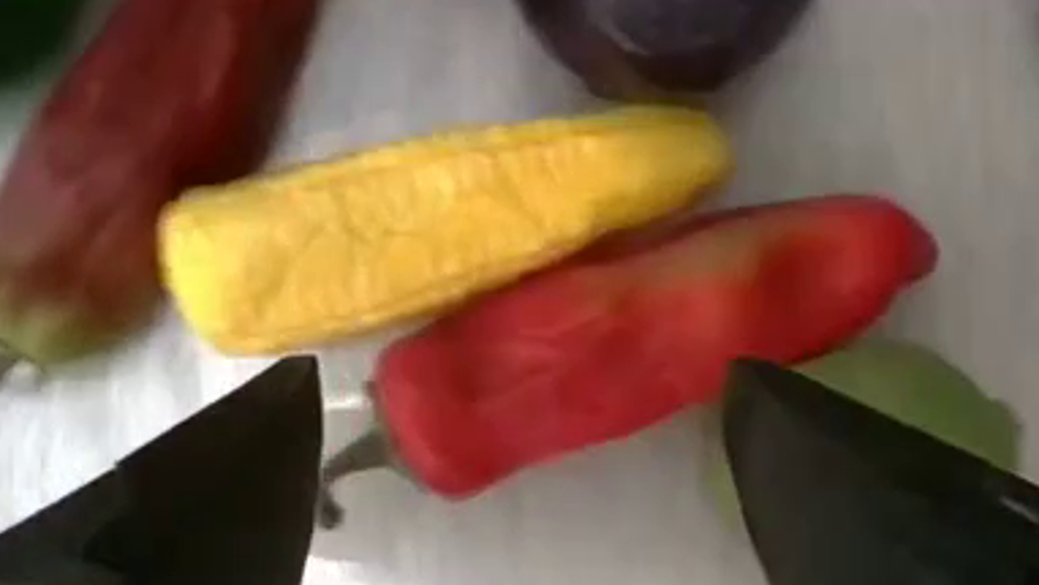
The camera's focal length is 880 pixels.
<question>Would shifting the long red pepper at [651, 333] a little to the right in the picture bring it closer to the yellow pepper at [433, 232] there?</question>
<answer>no</answer>
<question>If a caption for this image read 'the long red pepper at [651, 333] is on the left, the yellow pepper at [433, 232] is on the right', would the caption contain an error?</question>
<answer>yes</answer>
